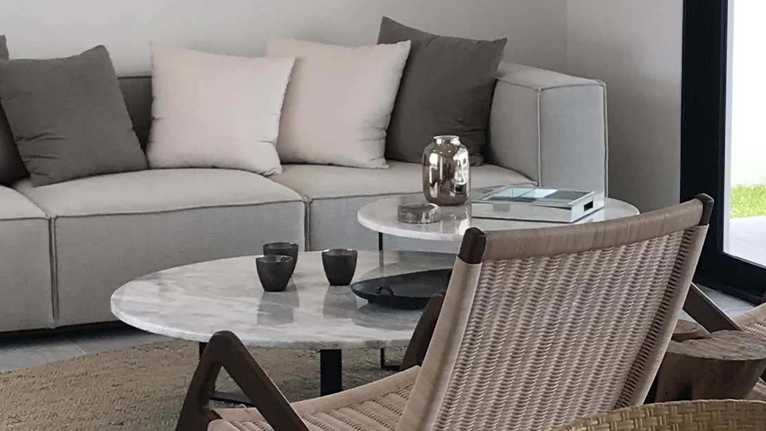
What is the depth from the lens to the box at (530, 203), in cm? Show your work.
Opposite edges: (479, 198), (603, 210)
True size across the view ≈ 35.7 cm
Size in pixels = √((603 - 479)² + (210 - 198)²) = 125 px
Focal length ≈ 2260 px
Depth = focal length × true size / size in pixels = 2260 × 35.7 / 125 = 645.5 cm
